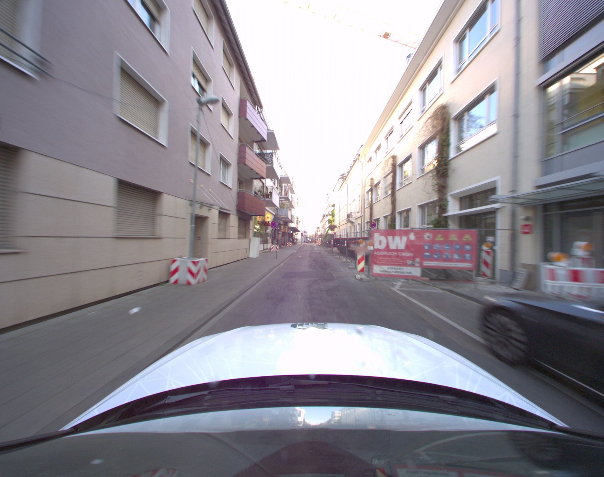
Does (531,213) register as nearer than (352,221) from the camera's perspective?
Yes

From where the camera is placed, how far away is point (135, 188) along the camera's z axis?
5.89 metres

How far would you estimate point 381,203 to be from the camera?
2295 cm

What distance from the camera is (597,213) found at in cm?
573

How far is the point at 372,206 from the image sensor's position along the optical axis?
1035 inches

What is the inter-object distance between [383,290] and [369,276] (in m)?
1.77

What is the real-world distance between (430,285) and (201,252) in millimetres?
9466

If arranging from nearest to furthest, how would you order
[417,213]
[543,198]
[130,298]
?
[130,298], [543,198], [417,213]

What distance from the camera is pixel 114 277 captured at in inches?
205

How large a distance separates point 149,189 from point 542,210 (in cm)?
1192

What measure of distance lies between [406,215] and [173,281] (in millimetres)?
18077

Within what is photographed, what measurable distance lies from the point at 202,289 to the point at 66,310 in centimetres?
310

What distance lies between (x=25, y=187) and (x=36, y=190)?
124mm

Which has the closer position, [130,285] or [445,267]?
[130,285]

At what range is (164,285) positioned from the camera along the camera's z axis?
686cm

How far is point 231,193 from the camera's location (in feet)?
41.2

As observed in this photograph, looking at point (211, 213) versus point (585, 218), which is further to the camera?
point (211, 213)

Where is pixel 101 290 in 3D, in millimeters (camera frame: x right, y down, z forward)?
(-4399, 1127, 4849)

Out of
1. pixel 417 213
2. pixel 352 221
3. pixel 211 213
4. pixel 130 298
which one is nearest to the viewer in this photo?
pixel 130 298

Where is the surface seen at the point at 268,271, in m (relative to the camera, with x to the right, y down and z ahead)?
(-1.86, 1.69, 11.26)

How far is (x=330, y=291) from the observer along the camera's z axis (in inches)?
274

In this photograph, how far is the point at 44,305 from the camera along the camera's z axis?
12.5 ft

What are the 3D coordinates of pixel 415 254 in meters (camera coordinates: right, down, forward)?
(3.95, 0.61, 8.16)
